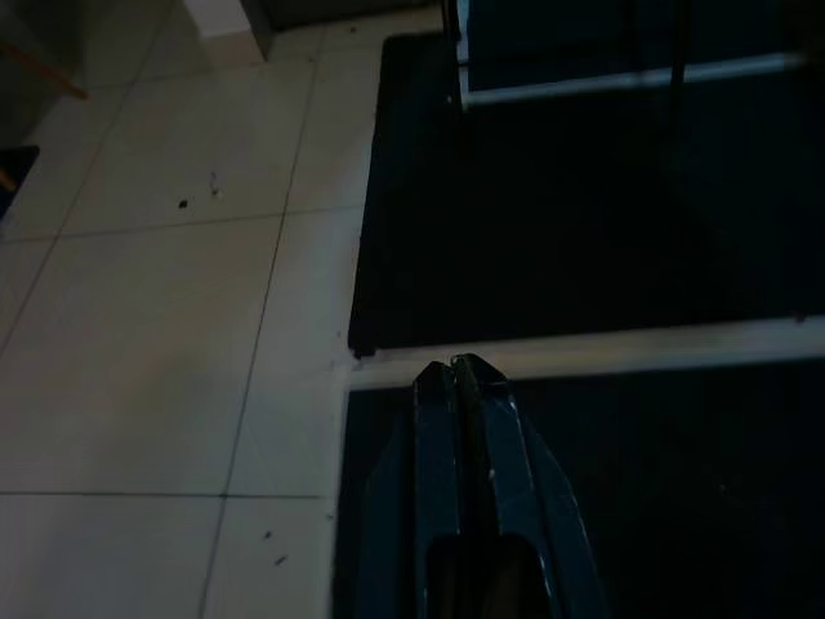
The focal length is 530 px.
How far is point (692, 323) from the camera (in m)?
0.805
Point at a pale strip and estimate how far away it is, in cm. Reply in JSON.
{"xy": [579, 351], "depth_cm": 81.0}
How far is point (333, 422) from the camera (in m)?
0.820
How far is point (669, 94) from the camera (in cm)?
102.5
